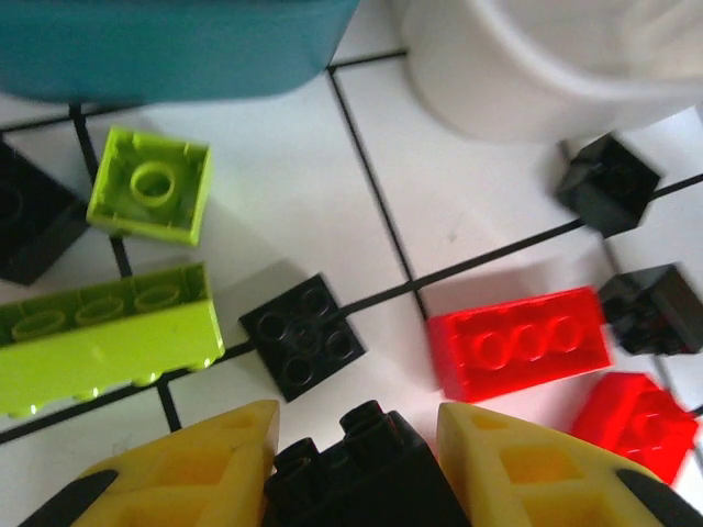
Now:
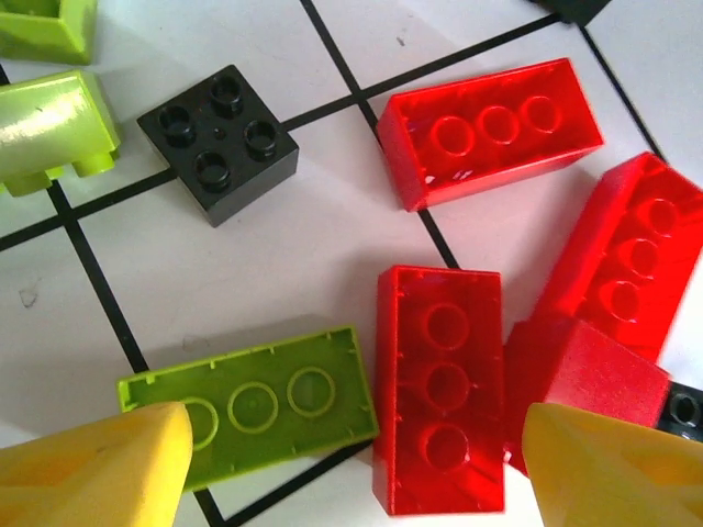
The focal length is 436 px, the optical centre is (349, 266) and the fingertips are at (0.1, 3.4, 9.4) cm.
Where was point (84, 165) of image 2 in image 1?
[194, 365]
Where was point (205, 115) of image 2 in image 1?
[295, 318]
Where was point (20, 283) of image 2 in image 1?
[114, 437]
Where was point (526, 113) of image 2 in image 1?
[552, 332]
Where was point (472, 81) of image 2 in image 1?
[512, 305]
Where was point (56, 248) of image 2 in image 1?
[148, 407]
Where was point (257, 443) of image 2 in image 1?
out of view
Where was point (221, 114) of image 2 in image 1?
[308, 318]
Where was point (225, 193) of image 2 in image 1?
[305, 391]
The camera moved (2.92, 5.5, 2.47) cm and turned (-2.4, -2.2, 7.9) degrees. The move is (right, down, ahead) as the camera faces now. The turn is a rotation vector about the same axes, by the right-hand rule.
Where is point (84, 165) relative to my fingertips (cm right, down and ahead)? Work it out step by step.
Same point in image 1: (194, 365)
Lens distortion: small
With the camera's turn undone = (194, 365) rotated by (2.4, 2.2, -7.9) degrees = (227, 364)
Disparity in y = 364 - 165 = 199 px
Pixels from centre = 364 - 266 = 98 px
Depth = (focal length * move down - pixels from centre * move ahead) / disparity = (436 * 5.5 - 98 * 2.47) / 199 = (2398 - 242.06) / 199 = 2155.94 / 199 = 10.8 cm
Right of the camera = (x - centre x) * depth / focal length = (84 - 349) * 10.8 / 436 = -6.6 cm
Down from the camera = (y - centre y) * depth / focal length = (165 - 266) * 10.8 / 436 = -2.5 cm
From the fingertips = (right, down, depth) - fingertips = (-6.6, -2.5, 10.8) - (0.1, 3.4, 9.4) = (-6.7, -5.9, 1.4) cm
Between the fingers? no
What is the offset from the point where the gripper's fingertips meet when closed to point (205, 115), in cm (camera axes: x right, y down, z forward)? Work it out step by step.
Same point in image 1: (295, 318)
Lens distortion: small
With the camera's turn undone = (295, 318) rotated by (2.4, 2.2, -7.9) degrees = (318, 305)
Disparity in y = 305 - 115 = 190 px
Pixels from centre = 305 - 266 = 39 px
Depth = (focal length * move down - pixels from centre * move ahead) / disparity = (436 * 5.5 - 39 * 2.47) / 190 = (2398 - 96.33) / 190 = 2301.67 / 190 = 12.1 cm
Right of the camera = (x - centre x) * depth / focal length = (205 - 349) * 12.1 / 436 = -4.0 cm
Down from the camera = (y - centre y) * depth / focal length = (115 - 266) * 12.1 / 436 = -4.2 cm
From the fingertips = (right, down, depth) - fingertips = (-4.0, -4.2, 12.1) - (0.1, 3.4, 9.4) = (-4.1, -7.6, 2.7) cm
Between the fingers? no
